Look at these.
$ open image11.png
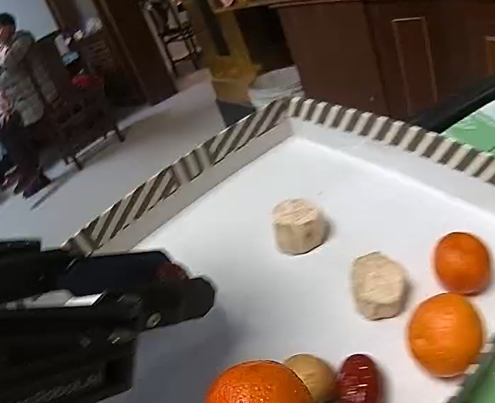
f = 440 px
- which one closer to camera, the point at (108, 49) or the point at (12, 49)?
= point at (12, 49)
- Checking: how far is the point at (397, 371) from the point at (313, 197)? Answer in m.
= 0.14
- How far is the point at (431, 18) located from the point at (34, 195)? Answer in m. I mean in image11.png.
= 2.76
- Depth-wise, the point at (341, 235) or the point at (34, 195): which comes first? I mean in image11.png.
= point at (341, 235)
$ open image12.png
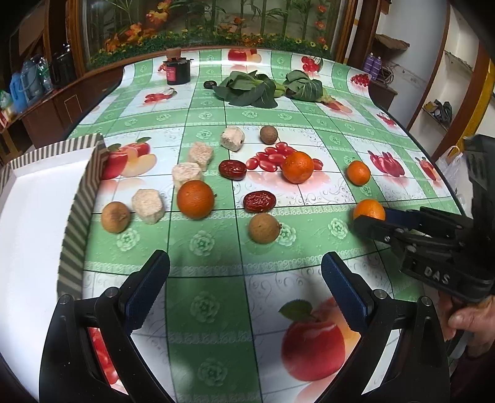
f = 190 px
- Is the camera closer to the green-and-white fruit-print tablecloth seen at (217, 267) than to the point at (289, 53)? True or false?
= True.
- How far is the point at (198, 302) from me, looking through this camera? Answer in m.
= 0.12
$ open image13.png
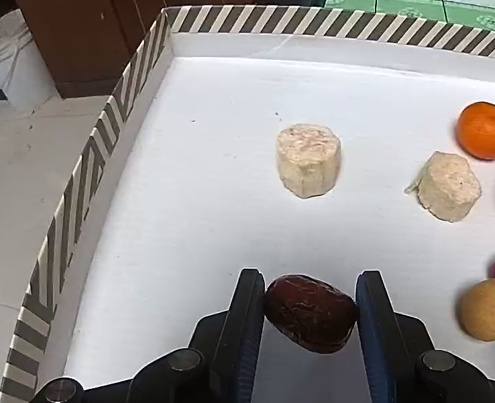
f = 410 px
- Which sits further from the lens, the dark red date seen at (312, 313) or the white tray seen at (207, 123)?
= white tray
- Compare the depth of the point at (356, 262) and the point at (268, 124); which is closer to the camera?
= point at (356, 262)
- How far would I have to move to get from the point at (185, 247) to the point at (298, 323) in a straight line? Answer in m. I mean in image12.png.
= 0.10
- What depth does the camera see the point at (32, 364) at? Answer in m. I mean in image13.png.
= 0.12
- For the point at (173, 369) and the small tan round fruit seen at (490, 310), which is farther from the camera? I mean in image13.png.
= small tan round fruit seen at (490, 310)
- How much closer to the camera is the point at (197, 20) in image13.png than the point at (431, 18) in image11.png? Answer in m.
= 0.99
